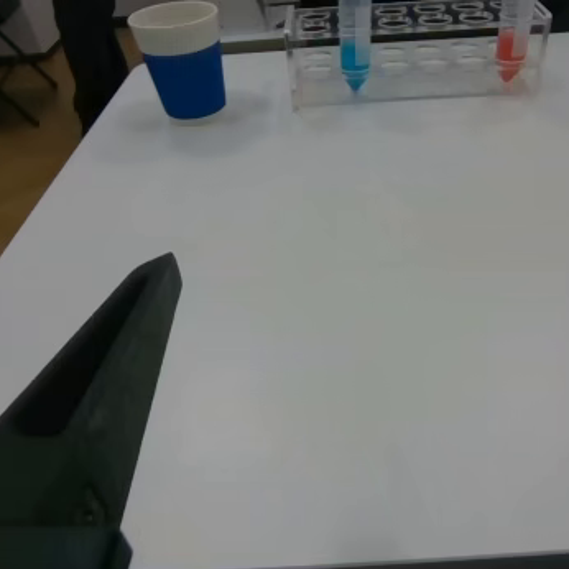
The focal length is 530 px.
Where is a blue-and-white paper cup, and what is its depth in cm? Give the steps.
Pixel: (188, 68)
Endpoints: (147, 65), (221, 59)
Size in pixels = √((221 − 147)² + (65 − 59)²) = 74 px
Physical size ≈ 6.4 cm
Distance = focal length × physical size / size in pixels = 530 × 6.4 / 74 = 45.8 cm
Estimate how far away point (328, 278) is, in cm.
33.5
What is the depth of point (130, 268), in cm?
35.3
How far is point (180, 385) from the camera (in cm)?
28.0
